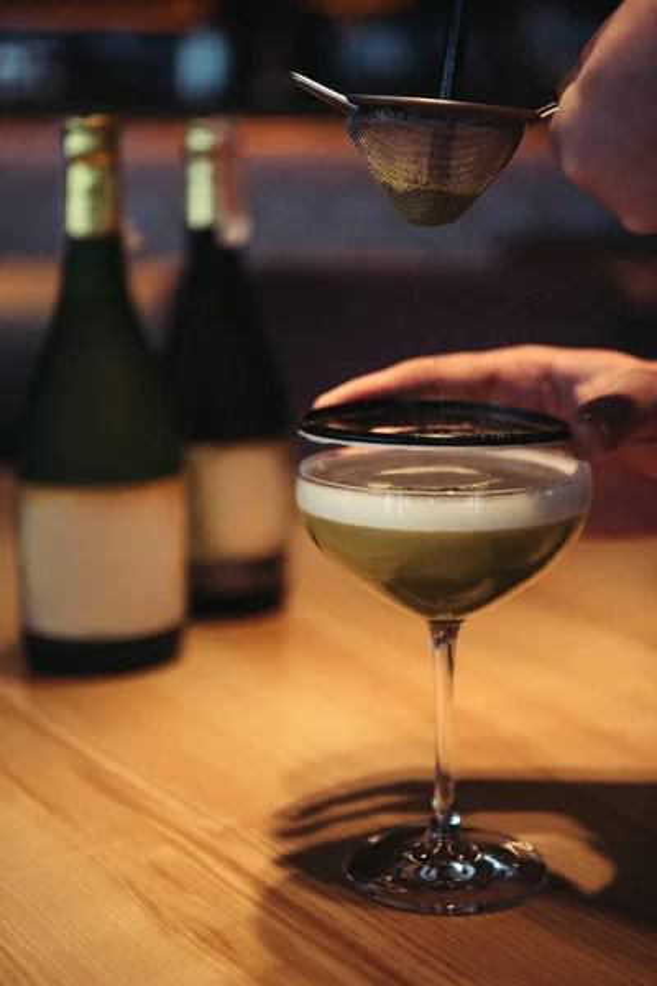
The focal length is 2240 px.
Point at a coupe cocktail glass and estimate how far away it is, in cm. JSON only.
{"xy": [445, 580], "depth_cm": 80.1}
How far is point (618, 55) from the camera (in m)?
0.776
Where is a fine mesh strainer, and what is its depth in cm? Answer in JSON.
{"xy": [429, 148], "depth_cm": 80.3}
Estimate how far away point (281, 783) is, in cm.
86.2
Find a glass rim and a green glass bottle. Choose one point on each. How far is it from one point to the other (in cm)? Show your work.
Glass rim: pixel (437, 492), depth ≈ 78.6 cm
Green glass bottle: pixel (97, 452), depth ≈ 103.9 cm
Gap in the image plane ≈ 14.6 cm
Depth gap = 103.9 - 78.6 = 25.3 cm
Distance = √(gap in the image plane² + depth gap²) = √(14.6² + 25.3²) = 29.2 cm
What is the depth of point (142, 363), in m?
1.084
